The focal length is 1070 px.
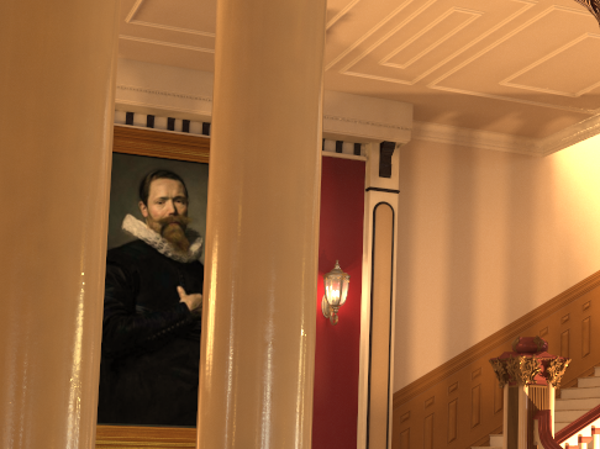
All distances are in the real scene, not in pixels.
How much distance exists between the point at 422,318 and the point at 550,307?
70.8 inches

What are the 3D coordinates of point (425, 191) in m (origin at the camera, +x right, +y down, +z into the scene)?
(1.52, -0.38, 13.10)

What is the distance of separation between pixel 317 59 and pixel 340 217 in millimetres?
8979

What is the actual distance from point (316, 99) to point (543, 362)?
5847 mm

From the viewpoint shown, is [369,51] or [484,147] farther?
[484,147]

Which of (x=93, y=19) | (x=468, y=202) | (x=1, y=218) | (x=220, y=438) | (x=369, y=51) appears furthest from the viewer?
(x=468, y=202)

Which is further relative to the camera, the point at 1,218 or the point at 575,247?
the point at 575,247

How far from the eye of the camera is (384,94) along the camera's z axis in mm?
12224

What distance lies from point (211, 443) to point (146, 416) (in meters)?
8.19

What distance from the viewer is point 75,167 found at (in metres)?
2.17

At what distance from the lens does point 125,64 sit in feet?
37.1

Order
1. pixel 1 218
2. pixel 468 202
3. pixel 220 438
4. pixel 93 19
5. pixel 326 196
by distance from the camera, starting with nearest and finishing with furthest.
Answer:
pixel 1 218 < pixel 93 19 < pixel 220 438 < pixel 326 196 < pixel 468 202

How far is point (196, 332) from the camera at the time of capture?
11.4m

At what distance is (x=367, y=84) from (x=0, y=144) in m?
9.98

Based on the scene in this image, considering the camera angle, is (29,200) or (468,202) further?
(468,202)

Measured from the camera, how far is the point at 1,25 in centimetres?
217

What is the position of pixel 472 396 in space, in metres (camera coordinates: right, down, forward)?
(2.12, 2.08, 12.83)

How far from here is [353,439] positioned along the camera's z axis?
39.1 feet

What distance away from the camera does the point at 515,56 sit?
11021mm

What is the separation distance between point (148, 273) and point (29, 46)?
9.31 metres

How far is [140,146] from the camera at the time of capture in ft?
37.9

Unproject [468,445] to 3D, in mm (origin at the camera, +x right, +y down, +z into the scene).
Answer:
(2069, 2650, 12679)

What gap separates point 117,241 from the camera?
37.1ft
